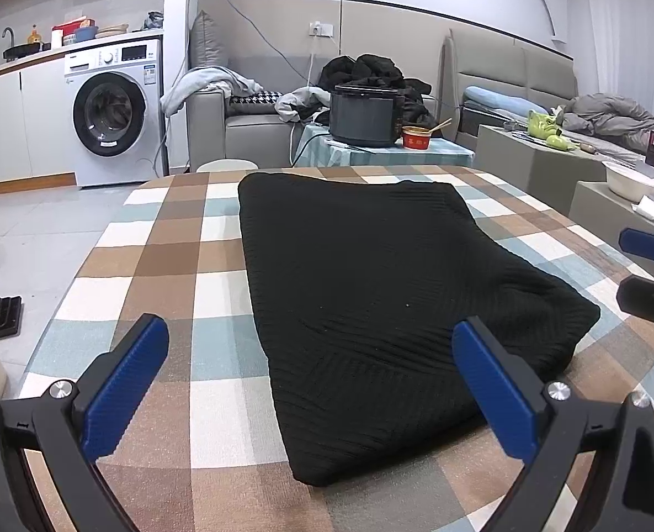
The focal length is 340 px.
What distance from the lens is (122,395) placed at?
0.074 meters

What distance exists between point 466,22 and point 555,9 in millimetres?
1613

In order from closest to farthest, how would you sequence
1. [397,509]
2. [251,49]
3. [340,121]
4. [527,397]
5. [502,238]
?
1. [527,397]
2. [397,509]
3. [502,238]
4. [340,121]
5. [251,49]

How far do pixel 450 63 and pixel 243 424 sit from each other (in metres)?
3.355

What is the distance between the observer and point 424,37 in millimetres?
2492

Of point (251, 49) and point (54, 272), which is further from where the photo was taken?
point (251, 49)

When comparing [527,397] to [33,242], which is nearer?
[527,397]

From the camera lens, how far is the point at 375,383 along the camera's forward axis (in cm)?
20.8

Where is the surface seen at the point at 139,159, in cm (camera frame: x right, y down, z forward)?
(-124.5, -67.7, 193.6)

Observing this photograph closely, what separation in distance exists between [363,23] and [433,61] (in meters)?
0.764

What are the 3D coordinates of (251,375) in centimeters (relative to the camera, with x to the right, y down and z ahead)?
(-5.1, 7.8, 22.5)

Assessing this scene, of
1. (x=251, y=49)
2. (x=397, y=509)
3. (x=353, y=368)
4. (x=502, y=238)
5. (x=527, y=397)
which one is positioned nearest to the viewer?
(x=527, y=397)

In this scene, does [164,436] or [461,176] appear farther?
[461,176]

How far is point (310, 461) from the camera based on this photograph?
156 mm

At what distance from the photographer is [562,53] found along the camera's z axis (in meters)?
2.832

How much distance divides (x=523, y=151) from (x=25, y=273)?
2.079 meters

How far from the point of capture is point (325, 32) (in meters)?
2.286

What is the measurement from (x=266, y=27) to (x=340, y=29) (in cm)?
61.3

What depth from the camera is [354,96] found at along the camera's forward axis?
1.257 meters

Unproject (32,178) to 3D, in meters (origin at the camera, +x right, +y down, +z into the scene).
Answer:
(-2.236, -0.584, 1.796)

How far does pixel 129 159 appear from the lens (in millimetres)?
1915

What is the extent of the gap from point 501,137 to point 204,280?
1179 mm

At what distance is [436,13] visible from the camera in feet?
7.778
